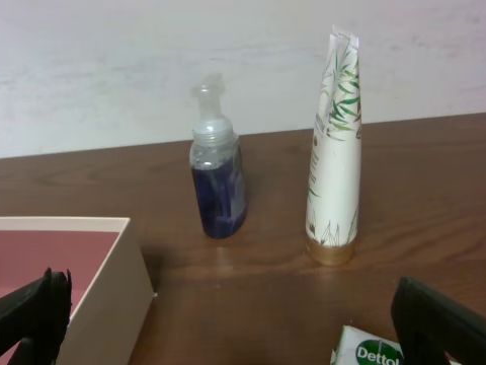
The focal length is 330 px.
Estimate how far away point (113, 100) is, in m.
0.56
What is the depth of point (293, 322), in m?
0.27
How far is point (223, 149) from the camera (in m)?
0.33
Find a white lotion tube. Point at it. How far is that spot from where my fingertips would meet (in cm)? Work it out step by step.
Where the fingertips would meet: at (229, 302), depth ≈ 9.5 cm
White lotion tube: at (334, 161), depth ≈ 26.5 cm
Ahead = object depth - fingertip depth = 26.5 - 9.5 = 17.0 cm
Right of the fingertips ≈ 8.5 cm
Down from the fingertips ≈ -5.0 cm
Straight-line distance = sqrt(ahead^2 + right^2 + down^2) = sqrt(17.0^2 + 8.5^2 + (-5.0)^2) = 19.7 cm
